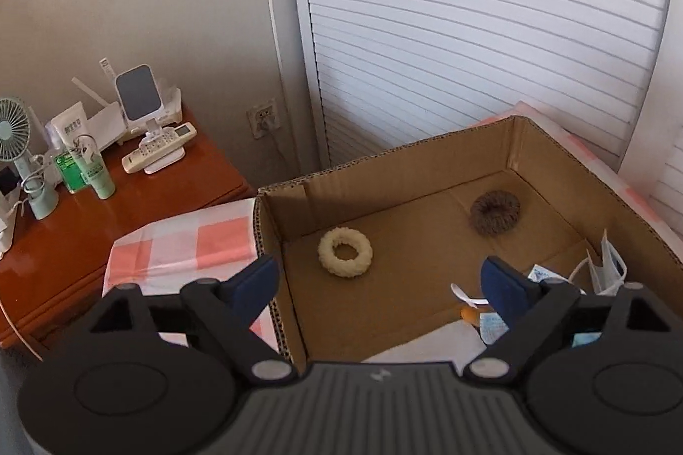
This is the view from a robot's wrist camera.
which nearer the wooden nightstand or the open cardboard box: open cardboard box
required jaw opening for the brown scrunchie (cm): 4.4
